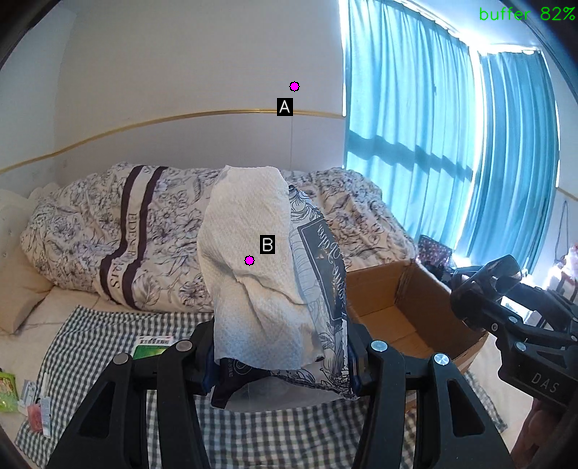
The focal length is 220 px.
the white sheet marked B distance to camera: 0.086 m
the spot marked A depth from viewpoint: 1.022 m
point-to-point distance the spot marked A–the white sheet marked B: 1.318 m
